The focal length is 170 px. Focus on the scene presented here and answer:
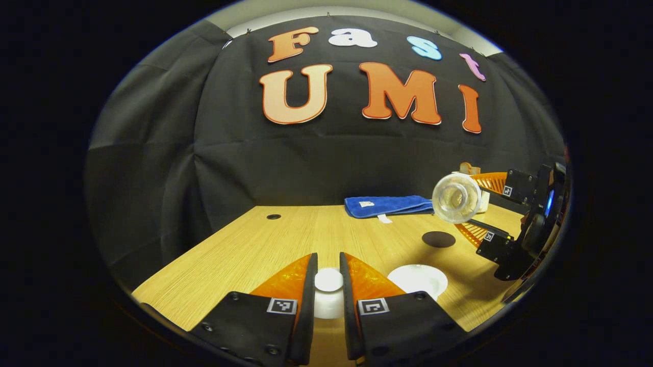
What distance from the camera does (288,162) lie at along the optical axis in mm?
697

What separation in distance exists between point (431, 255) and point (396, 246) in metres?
0.098

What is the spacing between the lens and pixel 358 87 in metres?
0.563

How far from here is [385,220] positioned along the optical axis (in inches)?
21.19

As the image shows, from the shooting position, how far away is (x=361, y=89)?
56.5cm

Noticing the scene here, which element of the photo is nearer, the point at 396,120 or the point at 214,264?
the point at 214,264

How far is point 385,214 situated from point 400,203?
0.302ft

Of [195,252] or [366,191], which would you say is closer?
[195,252]

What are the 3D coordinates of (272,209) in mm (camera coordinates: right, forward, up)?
(-250, 726, -120)

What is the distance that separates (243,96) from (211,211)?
664mm

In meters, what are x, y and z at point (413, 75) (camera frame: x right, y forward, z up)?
(0.397, 0.490, 0.571)

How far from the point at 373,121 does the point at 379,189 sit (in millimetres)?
336

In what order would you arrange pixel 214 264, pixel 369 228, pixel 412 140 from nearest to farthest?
1. pixel 214 264
2. pixel 369 228
3. pixel 412 140

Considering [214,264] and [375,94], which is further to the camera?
[375,94]

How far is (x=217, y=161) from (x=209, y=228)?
1.303ft

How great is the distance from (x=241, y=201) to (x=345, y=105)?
0.692m

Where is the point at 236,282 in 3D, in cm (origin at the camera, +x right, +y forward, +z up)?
(-16.9, 22.5, -20.6)

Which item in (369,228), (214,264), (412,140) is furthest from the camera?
(412,140)

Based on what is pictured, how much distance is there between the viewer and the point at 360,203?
66.1 centimetres

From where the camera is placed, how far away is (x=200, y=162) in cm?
59.4

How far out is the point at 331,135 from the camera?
644mm

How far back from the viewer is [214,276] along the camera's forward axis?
223 millimetres

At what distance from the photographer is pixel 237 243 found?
1.261ft
